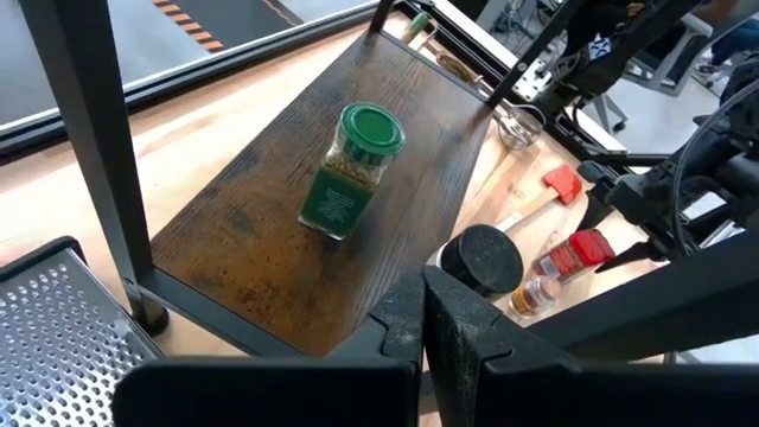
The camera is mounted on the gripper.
From the image, the width of the green-lidded jar is estimated at 41 millimeters.
Relative to the camera, the metal grater sits at a depth of 257 millimeters.
